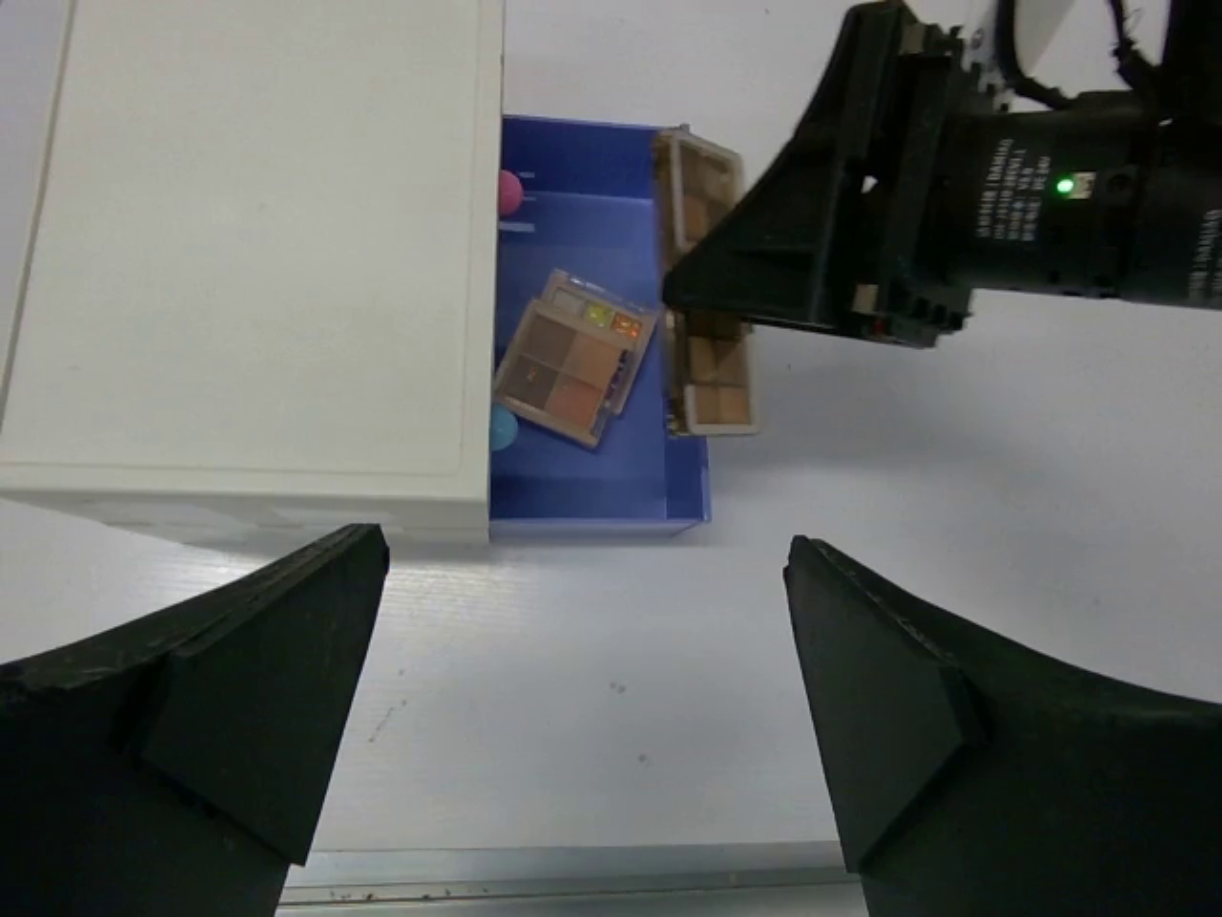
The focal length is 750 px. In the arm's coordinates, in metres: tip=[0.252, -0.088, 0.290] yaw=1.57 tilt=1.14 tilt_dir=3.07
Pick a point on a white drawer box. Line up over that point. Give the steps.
White drawer box: at (249, 352)
Spot straight below the gripper: (518, 621)
Error right in the image ≈ -0.108 m
Error up in the image ≈ 0.085 m
Image right, in the arm's axes = (cos(yaw), sin(yaw)) = (cos(1.57), sin(1.57)) = (0.001, 1.000)
Image up, in the arm's axes = (-sin(yaw), cos(yaw)) = (-1.000, 0.001)
Move = error right · image right + error up · image up = -0.108 · (0.001, 1.000) + 0.085 · (-1.000, 0.001) = (-0.085, -0.108) m
Goal = tip + move = (0.252, -0.088) + (-0.085, -0.108) = (0.167, -0.196) m
Distance to move = √((-0.085)² + (-0.108)²) = 0.137 m
Lined up to begin with (within 0.02 m)? 0.137 ≥ 0.02, so no
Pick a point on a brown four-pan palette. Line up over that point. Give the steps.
Brown four-pan palette: at (569, 363)
Spot straight below the gripper: (518, 621)
Error right in the image ≈ 0.021 m
Error up in the image ≈ 0.143 m
Image right, in the arm's axes = (cos(yaw), sin(yaw)) = (cos(1.57), sin(1.57)) = (0.001, 1.000)
Image up, in the arm's axes = (-sin(yaw), cos(yaw)) = (-1.000, 0.001)
Move = error right · image right + error up · image up = 0.021 · (0.001, 1.000) + 0.143 · (-1.000, 0.001) = (-0.143, 0.021) m
Goal = tip + move = (0.252, -0.088) + (-0.143, 0.021) = (0.109, -0.067) m
Distance to move = √((-0.143)² + 0.021²) = 0.145 m
Lined up to begin with (within 0.02 m)? 0.145 ≥ 0.02, so no
